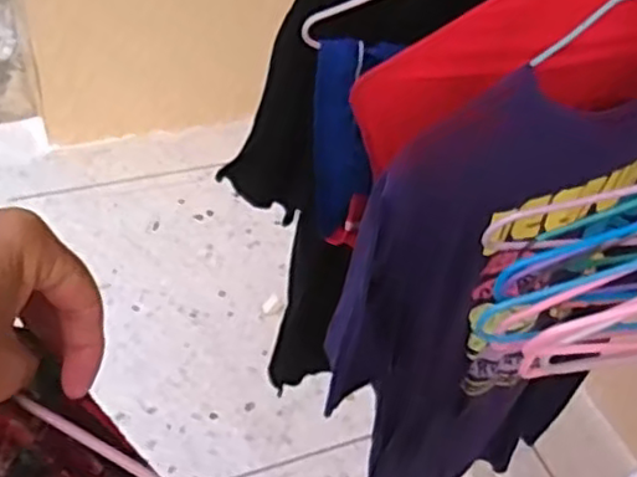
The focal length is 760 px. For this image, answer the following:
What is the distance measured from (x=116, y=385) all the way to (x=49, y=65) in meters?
0.862

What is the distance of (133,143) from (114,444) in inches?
71.35

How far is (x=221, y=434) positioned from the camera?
1.562 metres

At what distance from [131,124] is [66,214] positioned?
298mm

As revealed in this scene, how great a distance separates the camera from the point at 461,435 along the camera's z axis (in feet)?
3.206

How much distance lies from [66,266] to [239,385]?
4.488 feet

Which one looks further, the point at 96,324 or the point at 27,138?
the point at 27,138

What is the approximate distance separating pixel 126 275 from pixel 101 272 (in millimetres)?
57

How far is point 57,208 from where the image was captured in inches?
79.24

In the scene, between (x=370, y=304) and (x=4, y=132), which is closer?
(x=370, y=304)

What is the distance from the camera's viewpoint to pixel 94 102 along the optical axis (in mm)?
2025

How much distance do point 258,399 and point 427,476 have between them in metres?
0.647

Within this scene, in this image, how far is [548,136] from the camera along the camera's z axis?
0.608 meters

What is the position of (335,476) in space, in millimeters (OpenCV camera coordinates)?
(35, 472, 1504)

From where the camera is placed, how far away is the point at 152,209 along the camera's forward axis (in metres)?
1.992

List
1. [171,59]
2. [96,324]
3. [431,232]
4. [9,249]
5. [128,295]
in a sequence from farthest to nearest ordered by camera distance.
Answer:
[171,59] > [128,295] > [431,232] > [96,324] > [9,249]

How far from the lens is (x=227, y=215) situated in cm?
197.2

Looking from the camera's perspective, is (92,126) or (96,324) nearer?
(96,324)

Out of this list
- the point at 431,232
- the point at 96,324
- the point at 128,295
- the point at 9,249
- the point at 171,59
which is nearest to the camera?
the point at 9,249

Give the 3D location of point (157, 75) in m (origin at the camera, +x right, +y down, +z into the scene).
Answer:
(-0.419, -0.424, 1.982)

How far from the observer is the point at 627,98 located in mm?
640

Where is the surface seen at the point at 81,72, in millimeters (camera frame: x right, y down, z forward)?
(-610, -426, 1963)

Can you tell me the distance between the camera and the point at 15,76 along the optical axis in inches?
92.22
